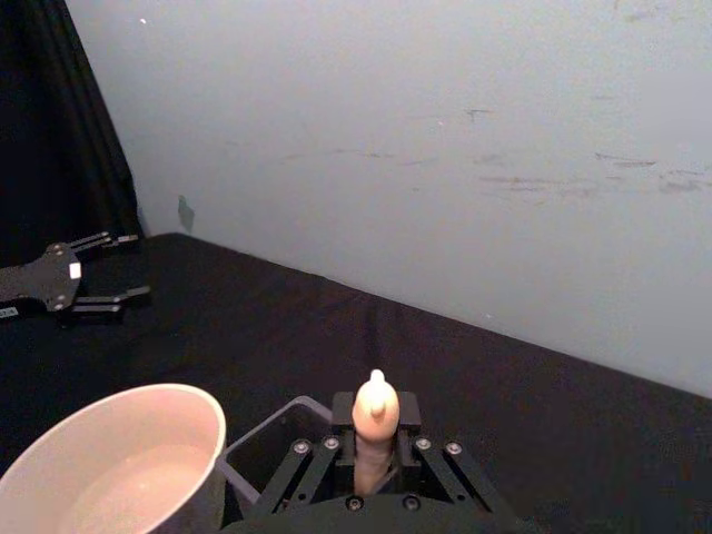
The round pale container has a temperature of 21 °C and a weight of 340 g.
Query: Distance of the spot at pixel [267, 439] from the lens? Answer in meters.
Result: 0.205 metres.
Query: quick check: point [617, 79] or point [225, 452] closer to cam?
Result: Point [225, 452].
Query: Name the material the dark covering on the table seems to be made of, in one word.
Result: Fabric
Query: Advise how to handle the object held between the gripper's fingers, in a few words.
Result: Grip it gently but securely.
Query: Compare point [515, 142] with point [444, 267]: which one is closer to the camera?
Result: Point [515, 142].
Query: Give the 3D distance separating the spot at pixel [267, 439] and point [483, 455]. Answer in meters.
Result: 0.196 metres.
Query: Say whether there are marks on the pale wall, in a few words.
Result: Yes, there are some scuffs.
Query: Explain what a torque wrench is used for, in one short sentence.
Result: It tightens bolts to a specific torque.
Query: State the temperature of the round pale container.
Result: The round pale container has a temperature of 21 °C.
